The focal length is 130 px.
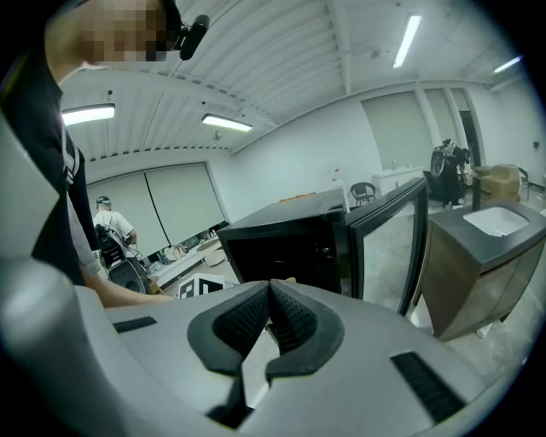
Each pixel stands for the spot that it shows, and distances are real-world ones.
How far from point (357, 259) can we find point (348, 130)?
368.3 centimetres

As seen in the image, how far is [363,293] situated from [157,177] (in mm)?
3920

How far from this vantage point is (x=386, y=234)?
0.736 ft

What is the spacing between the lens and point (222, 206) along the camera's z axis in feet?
13.000

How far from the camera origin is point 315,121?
2870mm

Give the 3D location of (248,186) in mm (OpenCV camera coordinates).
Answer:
(-825, -1031, 4427)

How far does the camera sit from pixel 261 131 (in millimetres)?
3567

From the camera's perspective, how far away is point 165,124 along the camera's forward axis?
1737mm

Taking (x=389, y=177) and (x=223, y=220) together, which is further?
(x=223, y=220)

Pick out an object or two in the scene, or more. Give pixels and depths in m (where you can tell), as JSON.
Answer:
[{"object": "door", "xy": [388, 248], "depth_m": 0.249}, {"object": "person", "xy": [112, 226]}, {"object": "fridge", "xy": [281, 248], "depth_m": 0.429}]

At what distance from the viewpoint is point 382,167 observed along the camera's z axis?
2473mm

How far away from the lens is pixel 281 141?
11.368 feet

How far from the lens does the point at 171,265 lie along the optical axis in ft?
7.840

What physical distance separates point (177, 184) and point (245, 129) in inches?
87.78

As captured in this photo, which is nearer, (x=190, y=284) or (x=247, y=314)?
(x=247, y=314)

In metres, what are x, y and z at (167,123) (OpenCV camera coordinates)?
(-2.000, -1.772, 1.744)

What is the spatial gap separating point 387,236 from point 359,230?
0.162 meters

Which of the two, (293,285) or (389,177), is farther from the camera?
(389,177)
